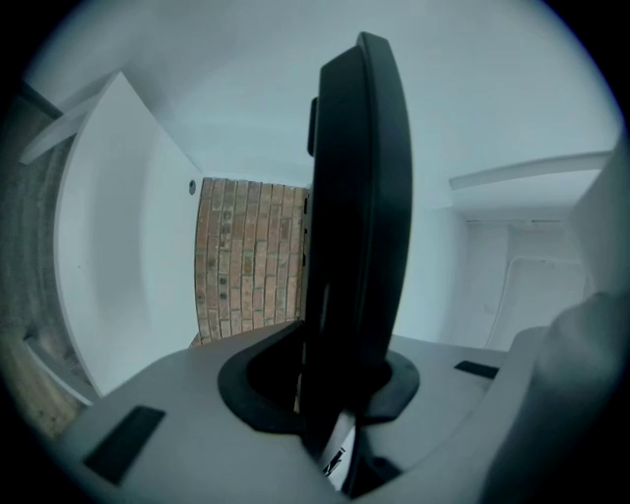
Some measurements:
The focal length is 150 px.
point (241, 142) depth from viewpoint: 26.0 cm
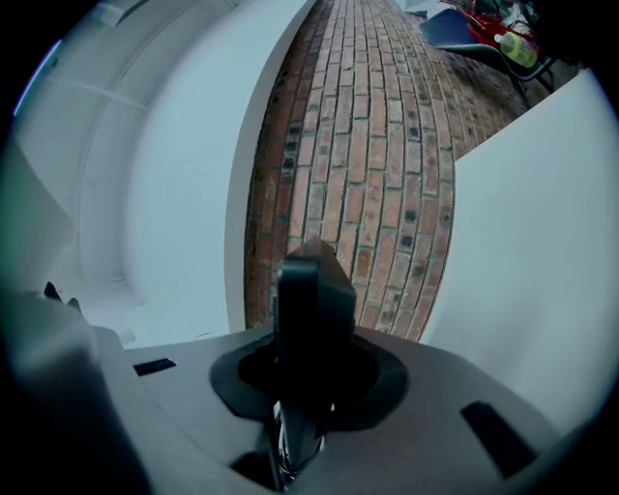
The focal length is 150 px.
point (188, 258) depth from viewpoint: 45.5 cm
